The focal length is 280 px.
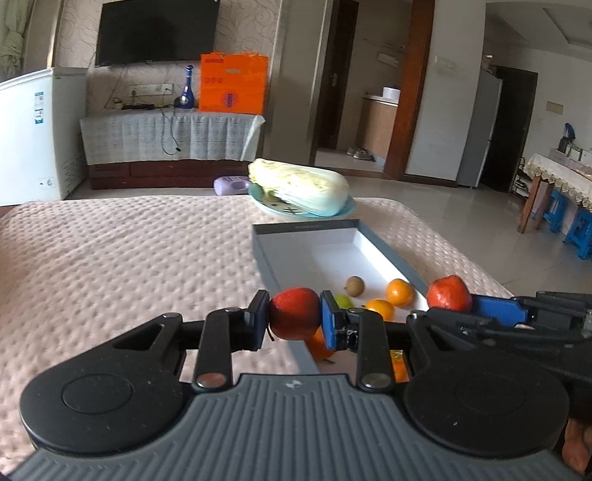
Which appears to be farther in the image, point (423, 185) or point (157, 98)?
point (423, 185)

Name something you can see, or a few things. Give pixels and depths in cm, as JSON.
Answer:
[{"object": "red apple", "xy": [294, 317], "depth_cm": 13.2}]

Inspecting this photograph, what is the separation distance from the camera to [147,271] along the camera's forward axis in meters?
0.33

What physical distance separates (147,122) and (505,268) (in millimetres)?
2525

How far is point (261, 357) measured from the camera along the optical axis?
0.25m

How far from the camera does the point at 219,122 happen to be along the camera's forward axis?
156.3 cm

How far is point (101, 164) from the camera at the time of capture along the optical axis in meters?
1.48

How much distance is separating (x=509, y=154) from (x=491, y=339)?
4414 mm

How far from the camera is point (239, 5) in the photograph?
148.2 centimetres

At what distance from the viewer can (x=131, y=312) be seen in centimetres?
26.4

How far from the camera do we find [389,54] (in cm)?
297.2

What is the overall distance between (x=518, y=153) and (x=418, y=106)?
217.6 centimetres

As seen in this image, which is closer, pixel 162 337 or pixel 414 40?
pixel 162 337

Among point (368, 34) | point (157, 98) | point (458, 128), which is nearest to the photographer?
point (157, 98)

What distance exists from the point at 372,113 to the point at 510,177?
7.527ft

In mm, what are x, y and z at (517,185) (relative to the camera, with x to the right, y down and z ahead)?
(3282, -784, 3101)

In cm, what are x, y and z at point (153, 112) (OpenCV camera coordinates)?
(-89.7, -79.4, 145.4)

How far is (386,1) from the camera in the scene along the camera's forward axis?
8.298ft
